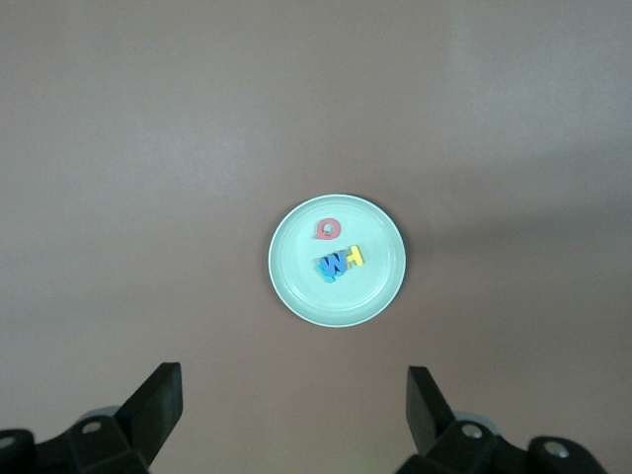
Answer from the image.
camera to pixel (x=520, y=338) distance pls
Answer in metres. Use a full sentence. From where the picture was taken, pixel (x=520, y=338) is about 0.601m away.
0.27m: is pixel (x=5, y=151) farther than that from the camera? Yes
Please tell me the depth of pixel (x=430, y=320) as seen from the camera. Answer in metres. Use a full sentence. The z-distance from the camera to pixel (x=430, y=320) is 0.598m.
